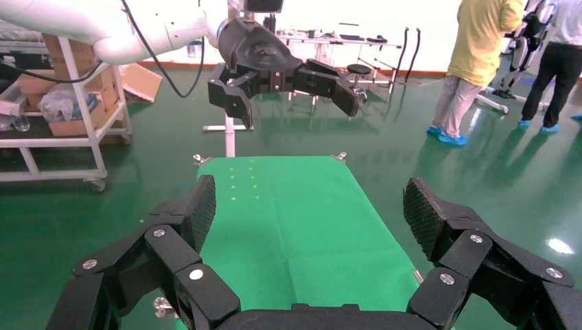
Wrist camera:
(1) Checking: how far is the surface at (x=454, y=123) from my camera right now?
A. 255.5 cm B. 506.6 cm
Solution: A.
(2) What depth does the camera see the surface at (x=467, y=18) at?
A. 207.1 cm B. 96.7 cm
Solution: A.
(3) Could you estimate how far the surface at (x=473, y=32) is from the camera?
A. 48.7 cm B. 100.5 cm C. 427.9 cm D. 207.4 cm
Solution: D.
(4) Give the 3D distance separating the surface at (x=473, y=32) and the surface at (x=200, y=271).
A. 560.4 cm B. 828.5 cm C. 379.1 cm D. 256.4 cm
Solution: D.
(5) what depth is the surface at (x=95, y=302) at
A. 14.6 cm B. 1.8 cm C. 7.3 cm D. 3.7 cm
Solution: C.
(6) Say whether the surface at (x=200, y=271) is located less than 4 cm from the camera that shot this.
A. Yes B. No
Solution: B.
